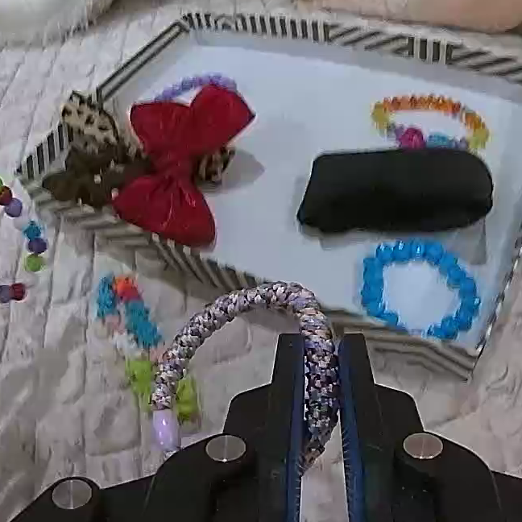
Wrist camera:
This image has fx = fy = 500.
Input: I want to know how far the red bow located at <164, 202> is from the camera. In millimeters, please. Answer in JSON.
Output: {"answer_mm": 291}
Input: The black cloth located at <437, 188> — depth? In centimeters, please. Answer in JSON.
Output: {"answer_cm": 25.4}
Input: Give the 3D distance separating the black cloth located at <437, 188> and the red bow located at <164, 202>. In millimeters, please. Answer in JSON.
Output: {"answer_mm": 158}
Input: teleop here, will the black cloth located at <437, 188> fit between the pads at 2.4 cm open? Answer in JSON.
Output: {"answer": false}
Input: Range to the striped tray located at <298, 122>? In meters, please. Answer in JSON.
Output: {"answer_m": 0.354}
